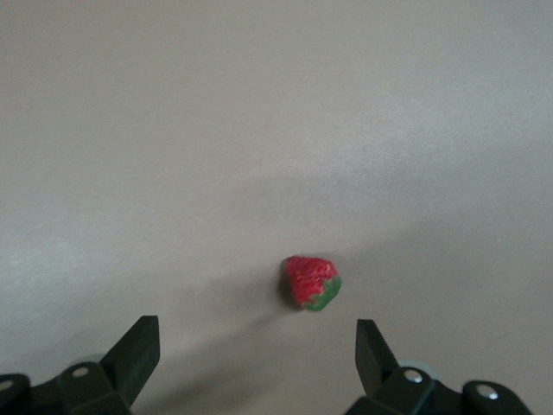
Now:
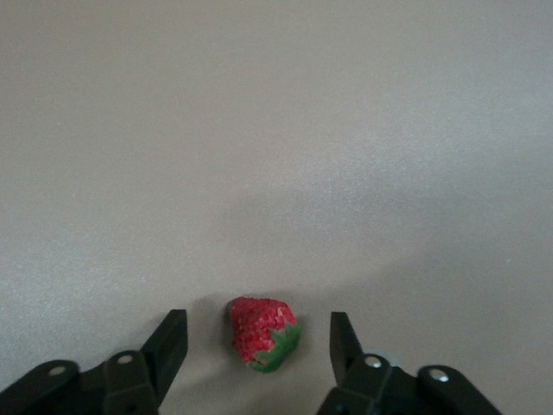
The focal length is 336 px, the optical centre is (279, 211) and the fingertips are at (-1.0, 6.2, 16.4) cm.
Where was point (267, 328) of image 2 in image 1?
[319, 278]
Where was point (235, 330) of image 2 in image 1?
[292, 280]
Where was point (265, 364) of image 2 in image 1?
[318, 303]
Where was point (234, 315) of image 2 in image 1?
[291, 268]
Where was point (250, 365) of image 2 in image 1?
[305, 304]
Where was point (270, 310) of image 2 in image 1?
[321, 265]
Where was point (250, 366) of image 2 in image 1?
[305, 305]
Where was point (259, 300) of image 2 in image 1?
[310, 258]
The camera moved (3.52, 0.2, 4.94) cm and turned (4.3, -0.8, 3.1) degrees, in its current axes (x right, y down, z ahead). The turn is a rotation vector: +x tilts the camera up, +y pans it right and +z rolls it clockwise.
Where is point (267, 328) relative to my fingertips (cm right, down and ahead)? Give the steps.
Match in image 1: (319, 278)
Lens distortion: small
Without the rotation = (319, 278) rotated by (-4.3, 0.8, -3.1) degrees = (329, 302)
Shift in x = 329 - 267 = 62 px
Pixels from centre = 329 - 279 = 50 px
Depth = (focal length · move right - pixels from centre · move ahead) / shift = (336 · 3.52 - 50 · 4.94) / 62 = (1182.72 - 247) / 62 = 935.72 / 62 = 15.1 cm
Right of the camera = (x - centre x) · depth / focal length = (267 - 279) · 15.1 / 336 = -0.5 cm
Down from the camera = (y - centre y) · depth / focal length = (328 - 211) · 15.1 / 336 = 5.3 cm
Offset = (right, down, depth) - fingertips = (-0.5, 5.3, 15.1) - (-1.0, 6.2, 16.4) = (0.5, -0.9, -1.3) cm
Would closing now pinch that exact spot? maybe
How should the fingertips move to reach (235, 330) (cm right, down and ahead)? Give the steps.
Match in image 1: (292, 280)
Lens distortion: small
Without the rotation = (292, 280) rotated by (-4.3, 0.8, -3.1) degrees = (301, 306)
Shift in x = 301 - 235 = 66 px
Pixels from centre = 301 - 279 = 22 px
Depth = (focal length · move right - pixels from centre · move ahead) / shift = (336 · 3.52 - 22 · 4.94) / 66 = (1182.72 - 108.68) / 66 = 1074.04 / 66 = 16.3 cm
Right of the camera = (x - centre x) · depth / focal length = (235 - 279) · 16.3 / 336 = -2.1 cm
Down from the camera = (y - centre y) · depth / focal length = (330 - 211) · 16.3 / 336 = 5.8 cm
Offset = (right, down, depth) - fingertips = (-2.1, 5.8, 16.3) - (-1.0, 6.2, 16.4) = (-1.1, -0.4, -0.1) cm
Would closing now pinch that exact spot? yes
